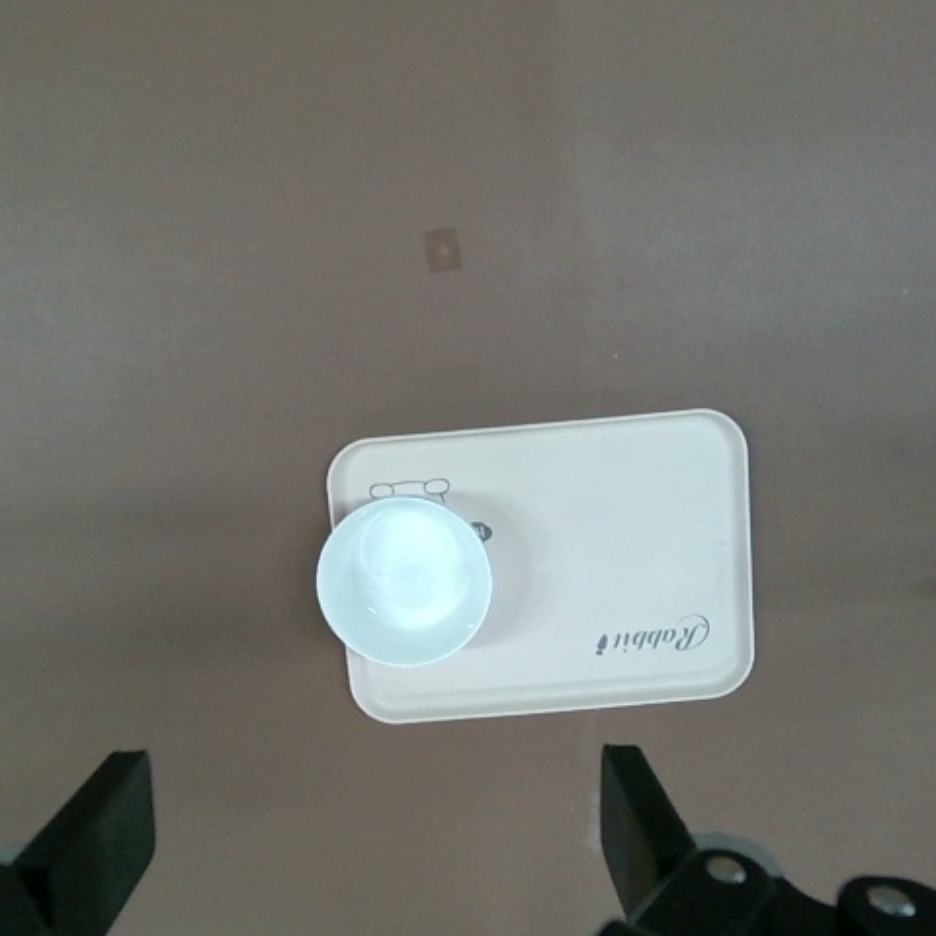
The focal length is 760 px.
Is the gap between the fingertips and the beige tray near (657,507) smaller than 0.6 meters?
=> Yes.
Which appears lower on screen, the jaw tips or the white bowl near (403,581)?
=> The jaw tips.
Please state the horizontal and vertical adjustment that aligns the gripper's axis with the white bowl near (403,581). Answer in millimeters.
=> Left 8 millimeters / down 49 millimeters.
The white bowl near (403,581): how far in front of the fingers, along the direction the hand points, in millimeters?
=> Approximately 386 millimeters.
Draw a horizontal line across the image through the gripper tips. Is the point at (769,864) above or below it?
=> Below.
